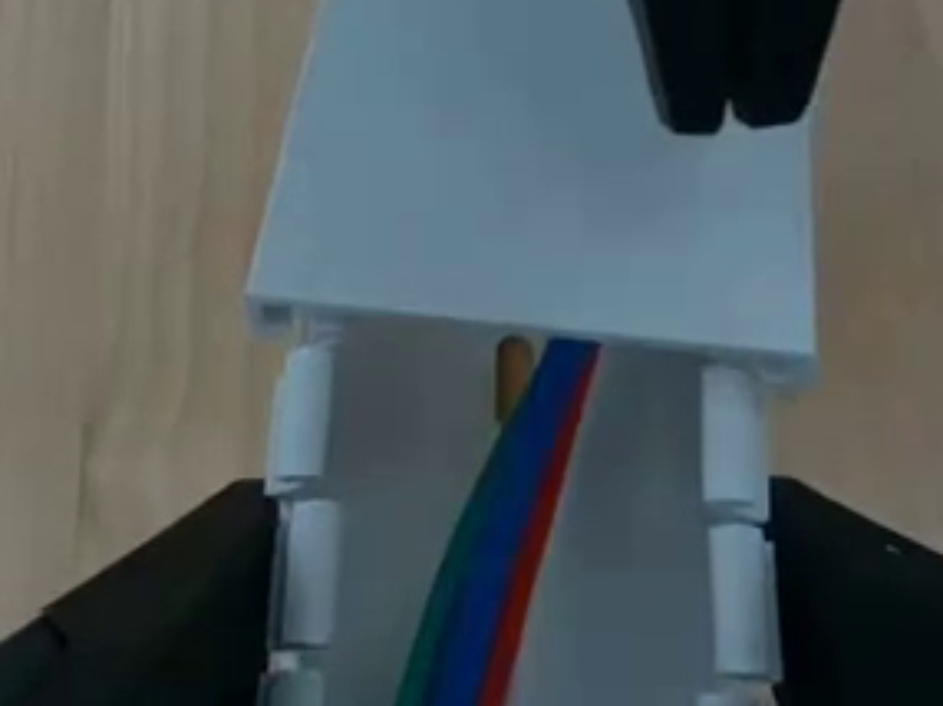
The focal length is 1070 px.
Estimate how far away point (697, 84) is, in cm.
8.5
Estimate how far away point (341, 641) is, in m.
0.10
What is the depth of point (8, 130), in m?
0.16
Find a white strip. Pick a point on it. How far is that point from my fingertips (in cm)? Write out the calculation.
Where the fingertips would meet: pixel (527, 526), depth ≈ 11.0 cm
White strip: pixel (740, 565), depth ≈ 9.4 cm
Ahead = object depth − fingertip depth = 9.4 − 11.0 = -1.6 cm
Right of the fingertips ≈ 1.7 cm
Down from the fingertips ≈ 0.1 cm
Total distance = √(ahead² + right² + down²) = √((-1.6)² + 1.7² + 0.1²) = 2.3 cm
